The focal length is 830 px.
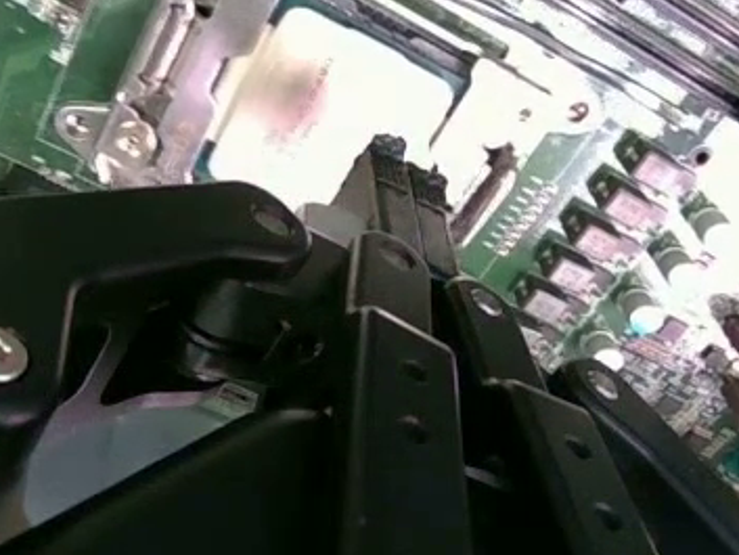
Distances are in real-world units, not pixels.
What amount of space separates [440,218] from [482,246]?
0.184 ft

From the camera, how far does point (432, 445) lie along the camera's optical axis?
8.1 cm

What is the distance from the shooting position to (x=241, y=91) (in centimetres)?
16.9

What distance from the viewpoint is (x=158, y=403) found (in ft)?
0.346

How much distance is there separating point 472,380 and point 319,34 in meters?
0.086

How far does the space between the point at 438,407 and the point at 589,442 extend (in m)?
0.020

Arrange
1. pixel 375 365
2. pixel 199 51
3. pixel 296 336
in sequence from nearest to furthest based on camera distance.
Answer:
pixel 375 365, pixel 296 336, pixel 199 51

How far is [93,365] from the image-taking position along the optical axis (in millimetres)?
94

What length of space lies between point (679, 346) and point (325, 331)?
14.4 cm

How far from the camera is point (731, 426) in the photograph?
9.35 inches

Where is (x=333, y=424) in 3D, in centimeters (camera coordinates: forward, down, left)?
(8.4, 1.5, 0.4)

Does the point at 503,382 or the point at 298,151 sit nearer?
the point at 503,382

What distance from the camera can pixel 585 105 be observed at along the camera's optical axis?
0.592 ft

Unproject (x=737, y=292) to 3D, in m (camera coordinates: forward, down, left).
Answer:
(0.212, 0.004, -0.092)

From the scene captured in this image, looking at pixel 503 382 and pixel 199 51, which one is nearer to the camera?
pixel 503 382

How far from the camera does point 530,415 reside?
97 mm

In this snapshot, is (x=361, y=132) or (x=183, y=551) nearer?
(x=183, y=551)

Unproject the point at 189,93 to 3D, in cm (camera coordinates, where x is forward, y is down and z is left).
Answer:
(16.8, -3.8, 3.7)

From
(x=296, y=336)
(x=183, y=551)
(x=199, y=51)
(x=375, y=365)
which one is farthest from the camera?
(x=199, y=51)

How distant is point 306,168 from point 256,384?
77 mm

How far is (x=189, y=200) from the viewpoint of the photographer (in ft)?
0.346

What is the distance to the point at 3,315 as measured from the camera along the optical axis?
2.90 inches

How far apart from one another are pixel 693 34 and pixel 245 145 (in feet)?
0.312
